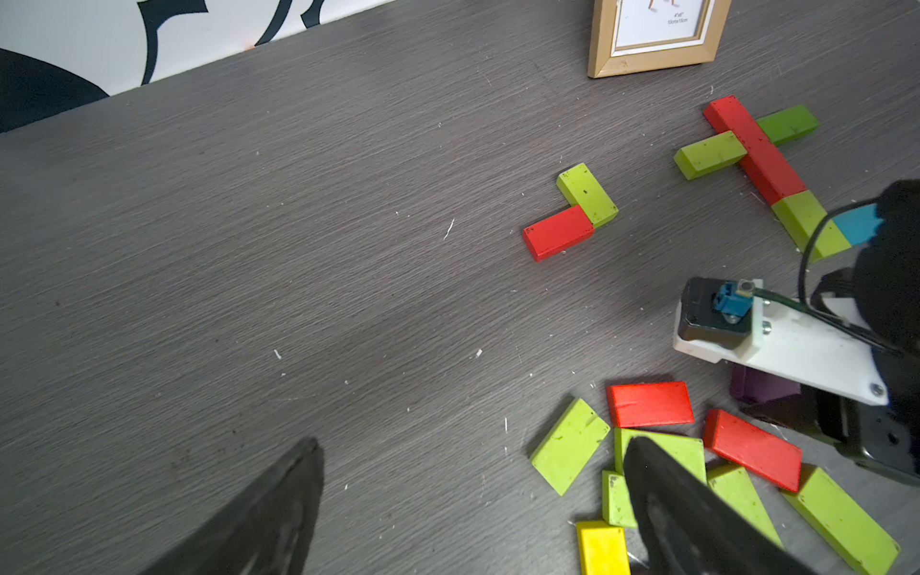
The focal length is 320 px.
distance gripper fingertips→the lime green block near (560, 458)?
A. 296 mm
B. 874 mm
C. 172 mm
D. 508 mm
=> C
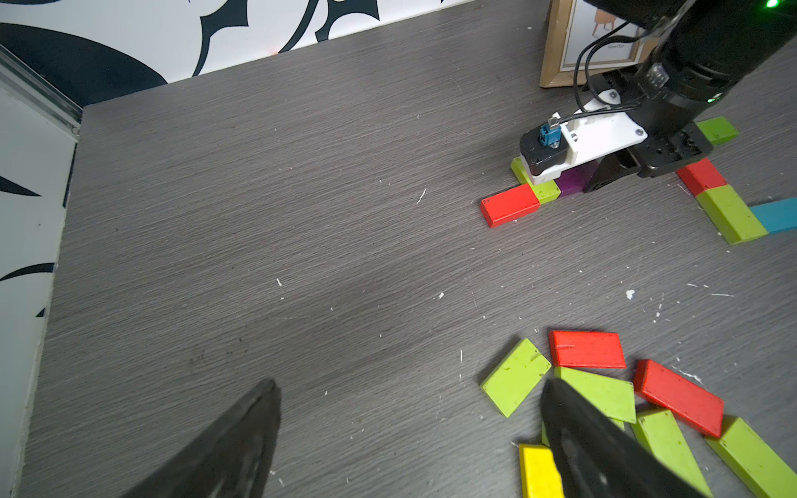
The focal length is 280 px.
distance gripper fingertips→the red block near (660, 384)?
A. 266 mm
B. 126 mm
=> A
